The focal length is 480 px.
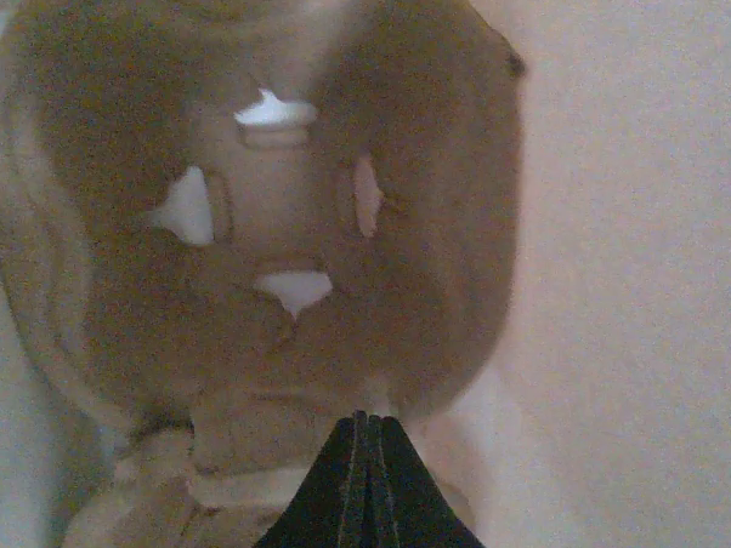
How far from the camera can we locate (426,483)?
67mm

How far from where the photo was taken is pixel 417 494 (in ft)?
0.211

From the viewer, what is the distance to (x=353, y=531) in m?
0.059

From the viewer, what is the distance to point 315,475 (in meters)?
0.070

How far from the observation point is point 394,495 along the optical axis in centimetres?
6.5

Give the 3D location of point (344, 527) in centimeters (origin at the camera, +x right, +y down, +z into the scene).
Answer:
(-0.3, 3.2, 5.9)

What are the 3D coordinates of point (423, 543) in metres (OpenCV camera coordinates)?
(0.007, 0.031, 0.054)

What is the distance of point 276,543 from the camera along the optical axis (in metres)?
0.054

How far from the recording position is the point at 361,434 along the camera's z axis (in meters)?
0.083

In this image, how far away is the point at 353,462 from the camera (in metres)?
0.074

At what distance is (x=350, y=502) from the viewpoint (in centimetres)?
6.4
